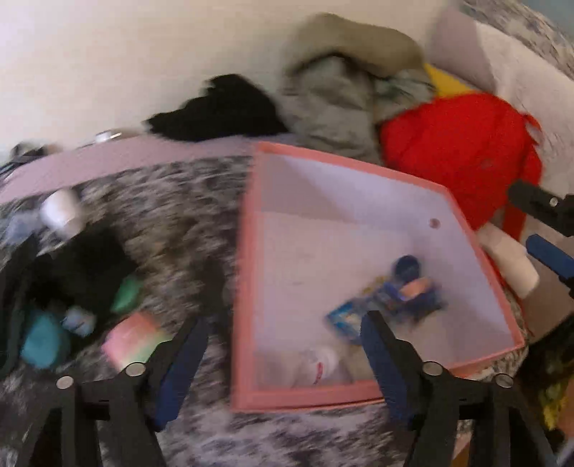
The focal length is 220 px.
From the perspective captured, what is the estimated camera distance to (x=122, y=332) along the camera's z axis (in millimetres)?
187

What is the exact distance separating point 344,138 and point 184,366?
0.440 m

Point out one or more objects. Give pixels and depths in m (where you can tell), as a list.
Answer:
- mottled grey blanket [172, 230]
- pink-green block [134, 340]: 0.188 m
- white bottle [319, 366]
- pink-rimmed box [250, 252]
- black garment [222, 108]: 0.398 m

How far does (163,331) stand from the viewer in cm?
21.0

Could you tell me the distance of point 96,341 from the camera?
0.595 ft

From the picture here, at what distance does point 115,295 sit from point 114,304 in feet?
0.034

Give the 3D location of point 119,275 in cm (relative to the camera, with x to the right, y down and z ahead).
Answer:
(-18.2, 4.1, 21.1)

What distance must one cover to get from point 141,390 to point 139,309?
200 millimetres

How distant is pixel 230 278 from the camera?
268 millimetres

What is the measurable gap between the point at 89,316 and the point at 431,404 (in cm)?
29.2

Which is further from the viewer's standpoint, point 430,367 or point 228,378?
point 228,378

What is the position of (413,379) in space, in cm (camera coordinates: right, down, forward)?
(4.2, 4.5, 5.5)

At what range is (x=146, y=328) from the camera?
0.663 feet

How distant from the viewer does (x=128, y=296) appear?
0.212 meters

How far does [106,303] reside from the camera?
19.3 cm

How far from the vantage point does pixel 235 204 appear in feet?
1.095
